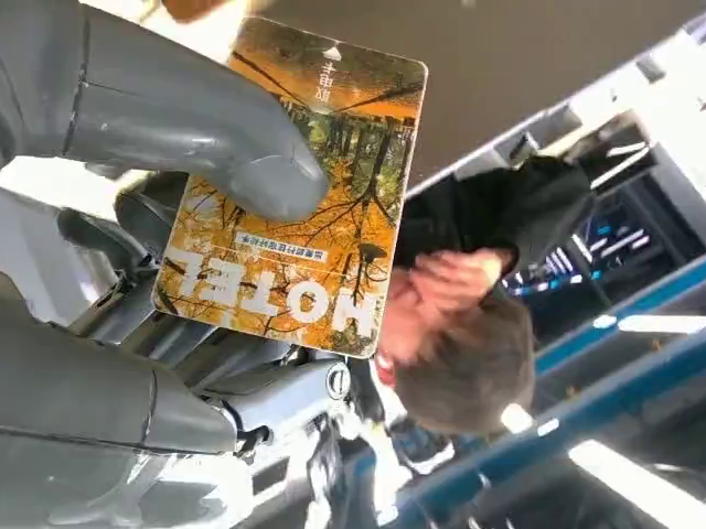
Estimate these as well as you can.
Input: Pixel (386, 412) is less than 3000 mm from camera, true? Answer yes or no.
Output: yes
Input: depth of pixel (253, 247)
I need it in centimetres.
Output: 12.2 cm
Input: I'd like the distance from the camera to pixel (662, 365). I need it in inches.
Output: 148.4 in
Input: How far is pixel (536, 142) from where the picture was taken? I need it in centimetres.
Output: 251.1 cm
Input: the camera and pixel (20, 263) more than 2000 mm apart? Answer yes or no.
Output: no
